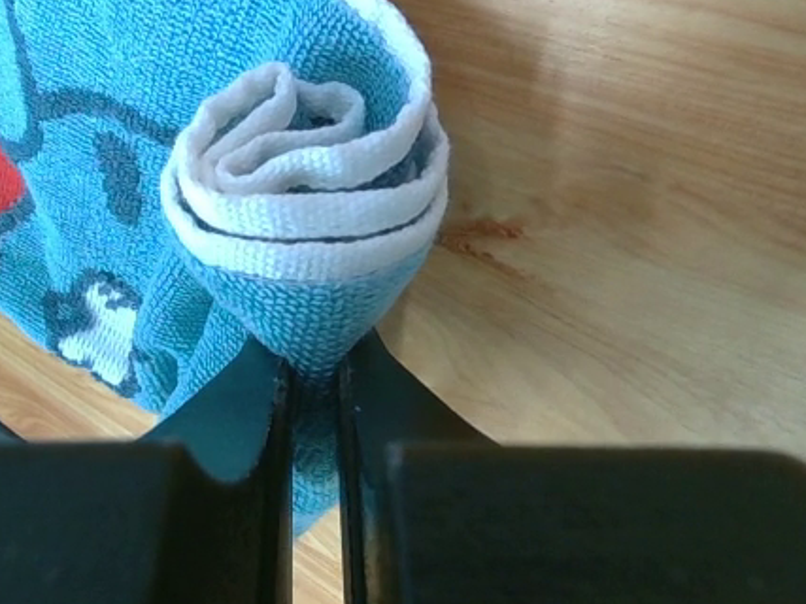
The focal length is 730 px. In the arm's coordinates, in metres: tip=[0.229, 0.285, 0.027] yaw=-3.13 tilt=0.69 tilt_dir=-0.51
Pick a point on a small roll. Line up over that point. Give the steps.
Small roll: pixel (306, 172)
Spot straight below the gripper: (357, 285)
Offset right in the image ≈ 0.015 m, after correcting for the viewing angle (in raw pixels, the point is left of the landing spot)
Offset up in the image ≈ 0.047 m
Image right, in the arm's axes = (cos(yaw), sin(yaw)) = (cos(-3.13), sin(-3.13)) = (-1.000, -0.012)
Image up, in the arm's axes = (-sin(yaw), cos(yaw)) = (0.012, -1.000)
Move = offset right × image right + offset up × image up = 0.015 × (-1.000, -0.012) + 0.047 × (0.012, -1.000) = (-0.014, -0.047) m
New position = tip + move = (0.229, 0.285) + (-0.014, -0.047) = (0.215, 0.238) m
Distance to move = √((-0.014)² + (-0.047)²) = 0.049 m
Already lined up (within 0.02 m)? 0.049 ≥ 0.02, so no
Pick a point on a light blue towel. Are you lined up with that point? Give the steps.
Light blue towel: pixel (16, 51)
Spot straight below the gripper: (357, 285)
Offset right in the image ≈ -0.082 m
Offset up in the image ≈ 0.042 m
Image right, in the arm's axes = (cos(yaw), sin(yaw)) = (cos(-3.13), sin(-3.13)) = (-1.000, -0.012)
Image up, in the arm's axes = (-sin(yaw), cos(yaw)) = (0.012, -1.000)
Move = offset right × image right + offset up × image up = -0.082 × (-1.000, -0.012) + 0.042 × (0.012, -1.000) = (0.083, -0.041) m
New position = tip + move = (0.229, 0.285) + (0.083, -0.041) = (0.312, 0.244) m
Distance to move = √(0.083² + (-0.041)²) = 0.093 m
Lined up (within 0.02 m)? 0.093 ≥ 0.02, so no
